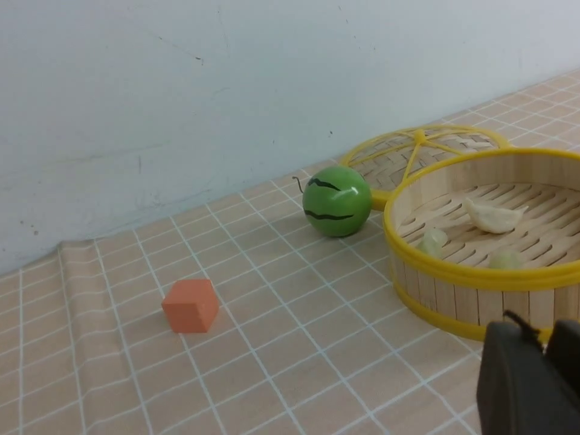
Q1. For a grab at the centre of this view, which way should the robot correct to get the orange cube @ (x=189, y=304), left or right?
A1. left

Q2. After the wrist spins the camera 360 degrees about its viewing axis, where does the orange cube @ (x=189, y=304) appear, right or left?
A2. left

